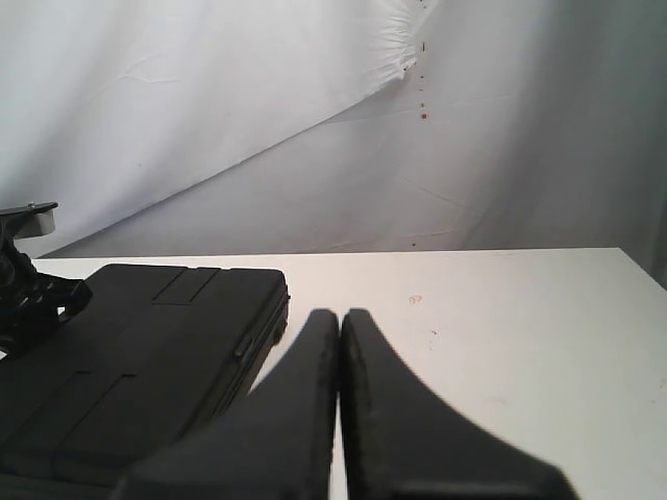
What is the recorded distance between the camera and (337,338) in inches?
3.96

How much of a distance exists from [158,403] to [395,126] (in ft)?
2.217

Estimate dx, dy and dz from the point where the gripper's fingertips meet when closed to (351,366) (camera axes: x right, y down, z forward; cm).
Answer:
(0.2, -0.9, -2.9)

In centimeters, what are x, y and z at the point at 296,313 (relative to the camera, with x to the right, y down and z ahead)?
(-4.1, 9.5, 58.0)

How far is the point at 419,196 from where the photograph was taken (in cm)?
96.7

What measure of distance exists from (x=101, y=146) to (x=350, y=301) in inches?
23.43

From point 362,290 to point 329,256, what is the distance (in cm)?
10.5

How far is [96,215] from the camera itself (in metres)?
0.983

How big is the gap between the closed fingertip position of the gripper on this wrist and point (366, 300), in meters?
0.481

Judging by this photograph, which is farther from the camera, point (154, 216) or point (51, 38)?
point (154, 216)

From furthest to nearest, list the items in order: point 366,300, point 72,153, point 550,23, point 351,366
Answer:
point 72,153
point 550,23
point 366,300
point 351,366

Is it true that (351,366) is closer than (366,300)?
Yes

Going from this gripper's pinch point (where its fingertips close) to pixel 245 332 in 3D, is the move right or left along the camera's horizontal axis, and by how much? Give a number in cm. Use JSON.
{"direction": "left", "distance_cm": 7.6}

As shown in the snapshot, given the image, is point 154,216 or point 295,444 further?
point 154,216

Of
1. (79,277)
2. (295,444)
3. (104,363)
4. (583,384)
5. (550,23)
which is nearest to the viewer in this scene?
(295,444)

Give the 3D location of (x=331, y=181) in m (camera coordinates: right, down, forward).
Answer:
(-0.001, -0.089, 0.961)

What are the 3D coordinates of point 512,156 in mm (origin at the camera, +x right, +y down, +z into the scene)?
(324, -131, 931)

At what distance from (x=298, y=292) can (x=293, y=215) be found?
38.4 cm

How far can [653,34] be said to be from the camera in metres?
0.837

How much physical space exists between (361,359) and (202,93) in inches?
34.37

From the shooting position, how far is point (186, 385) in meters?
0.378

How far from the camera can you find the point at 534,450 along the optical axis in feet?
1.273

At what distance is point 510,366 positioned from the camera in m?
0.478

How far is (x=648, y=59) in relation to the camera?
85.2 centimetres

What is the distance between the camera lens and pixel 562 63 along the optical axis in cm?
86.3

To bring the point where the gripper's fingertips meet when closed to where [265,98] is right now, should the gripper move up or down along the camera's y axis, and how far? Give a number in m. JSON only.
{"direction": "up", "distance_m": 0.262}

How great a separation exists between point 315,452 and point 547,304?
56.9cm
